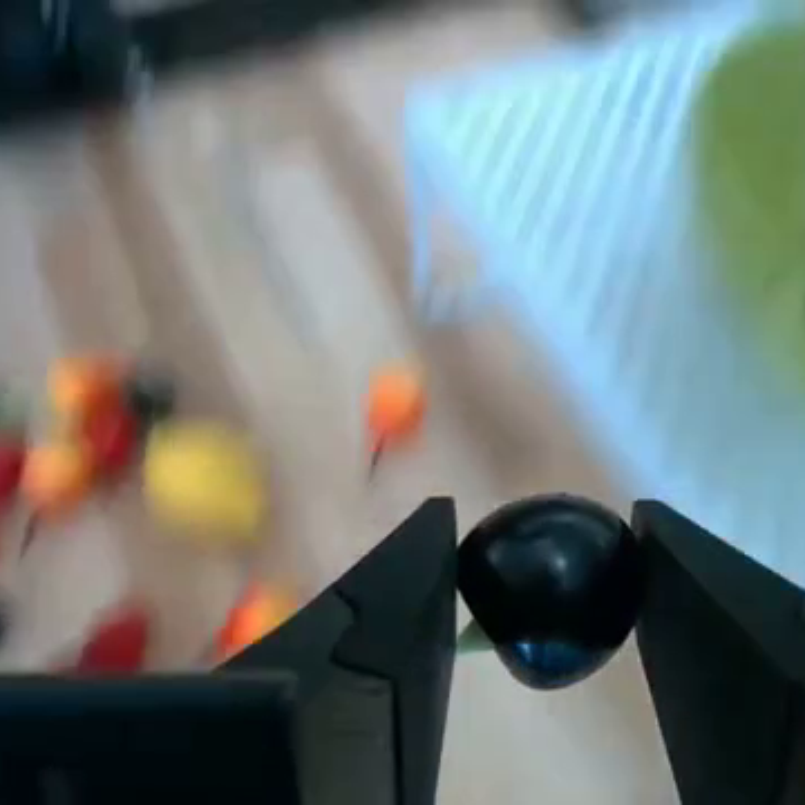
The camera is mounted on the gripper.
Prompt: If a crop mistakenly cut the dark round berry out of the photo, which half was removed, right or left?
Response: right

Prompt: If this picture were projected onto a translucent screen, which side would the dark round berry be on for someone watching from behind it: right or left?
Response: left

